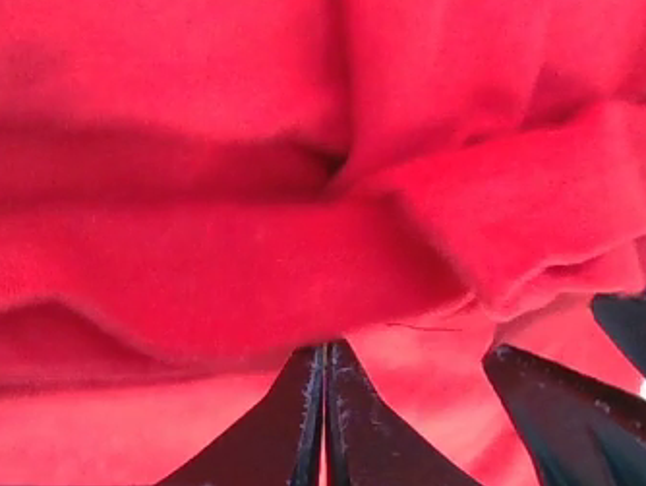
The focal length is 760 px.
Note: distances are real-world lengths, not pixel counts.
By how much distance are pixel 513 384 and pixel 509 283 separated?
47mm

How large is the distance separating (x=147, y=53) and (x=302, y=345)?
65 millimetres

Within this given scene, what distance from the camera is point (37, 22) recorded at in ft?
0.386

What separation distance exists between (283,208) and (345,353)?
35 mm

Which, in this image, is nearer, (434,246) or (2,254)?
(2,254)

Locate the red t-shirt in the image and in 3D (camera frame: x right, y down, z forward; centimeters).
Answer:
[180, 80], at (-2.5, -2.8, 13.2)

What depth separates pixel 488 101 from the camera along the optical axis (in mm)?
160

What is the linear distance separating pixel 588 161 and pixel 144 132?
0.097 metres

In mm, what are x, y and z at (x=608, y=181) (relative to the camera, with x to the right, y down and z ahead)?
(64, -14, 168)

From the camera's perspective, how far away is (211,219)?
14.8cm

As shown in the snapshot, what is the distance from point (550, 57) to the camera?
162 millimetres

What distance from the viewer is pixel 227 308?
14.9 cm

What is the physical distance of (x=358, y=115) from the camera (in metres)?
0.150

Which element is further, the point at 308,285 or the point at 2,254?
the point at 308,285

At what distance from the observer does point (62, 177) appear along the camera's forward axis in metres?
0.135

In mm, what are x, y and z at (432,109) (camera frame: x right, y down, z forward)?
(22, -27, 153)

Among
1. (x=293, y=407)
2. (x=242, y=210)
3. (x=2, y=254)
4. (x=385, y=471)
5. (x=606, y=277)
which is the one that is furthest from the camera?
(x=606, y=277)

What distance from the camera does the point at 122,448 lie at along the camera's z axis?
0.547 ft
